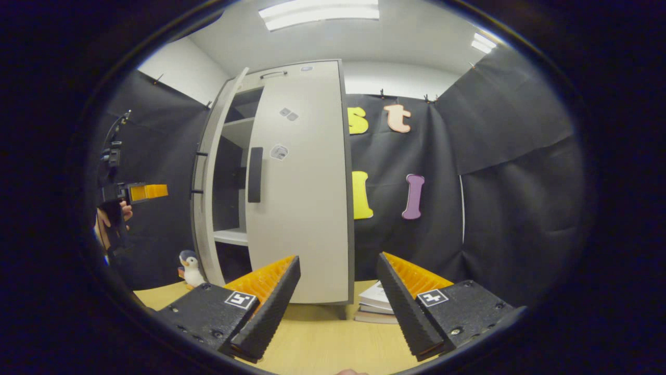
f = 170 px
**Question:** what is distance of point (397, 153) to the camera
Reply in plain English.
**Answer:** It's 896 mm away.

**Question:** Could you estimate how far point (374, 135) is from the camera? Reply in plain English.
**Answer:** Maybe 930 mm.

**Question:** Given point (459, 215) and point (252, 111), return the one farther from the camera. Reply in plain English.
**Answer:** Point (459, 215), by depth.

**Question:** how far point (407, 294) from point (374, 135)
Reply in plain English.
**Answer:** About 990 mm, straight-line.

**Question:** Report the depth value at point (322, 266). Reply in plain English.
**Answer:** I'd say 381 mm.

